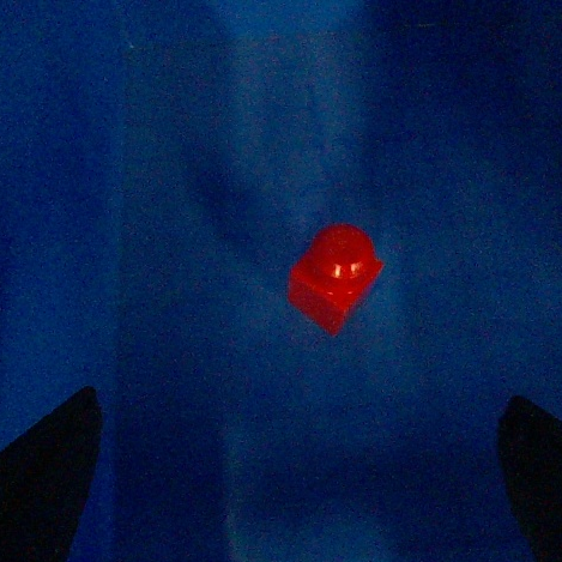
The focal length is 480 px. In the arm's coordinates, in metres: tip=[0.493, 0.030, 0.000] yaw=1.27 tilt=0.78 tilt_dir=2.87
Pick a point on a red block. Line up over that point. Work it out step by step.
Red block: pixel (331, 281)
Going straight down, the gripper lands at: (284, 415)
Offset right in the image ~ 0.021 m
Offset up in the image ~ 0.059 m
Image right, in the arm's axes = (cos(yaw), sin(yaw)) = (cos(1.27), sin(1.27)) = (0.296, 0.955)
Image up, in the arm's axes = (-sin(yaw), cos(yaw)) = (-0.955, 0.296)
Move = offset right * image right + offset up * image up = 0.021 * (0.296, 0.955) + 0.059 * (-0.955, 0.296) = (-0.050, 0.038) m
New position = tip + move = (0.493, 0.030) + (-0.050, 0.038) = (0.443, 0.068) m
Length of the move = sqrt((-0.050)**2 + 0.038**2) = 0.063 m
Lined up before the move (within 0.02 m)? 0.063 >= 0.02, so no
